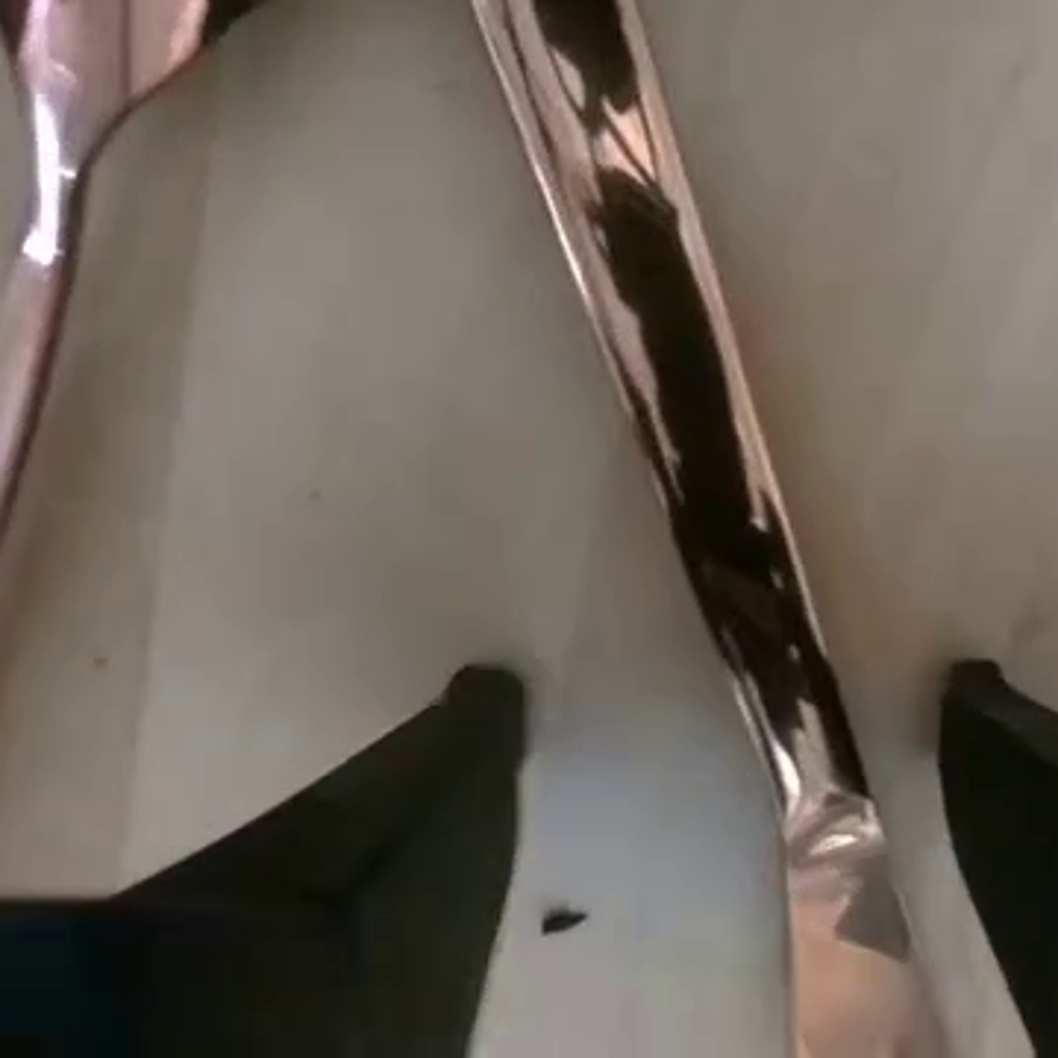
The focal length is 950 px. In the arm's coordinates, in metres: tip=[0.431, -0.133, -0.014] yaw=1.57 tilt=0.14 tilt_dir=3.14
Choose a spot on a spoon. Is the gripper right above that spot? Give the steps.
Spoon: at (95, 48)
Where the gripper would land: (724, 696)
Gap right in the image ≈ -0.057 m
Gap up in the image ≈ 0.065 m
Image right, in the arm's axes = (cos(yaw), sin(yaw)) = (cos(1.57), sin(1.57)) = (0.001, 1.000)
Image up, in the arm's axes = (-sin(yaw), cos(yaw)) = (-1.000, 0.001)
Move = gap right · image right + gap up · image up = -0.057 · (0.001, 1.000) + 0.065 · (-1.000, 0.001) = (-0.065, -0.057) m
Target = tip + move = (0.431, -0.133) + (-0.065, -0.057) = (0.366, -0.190) m
Distance to move = √((-0.065)² + (-0.057)²) = 0.086 m
Lined up (within 0.02 m)? 0.086 ≥ 0.02, so no
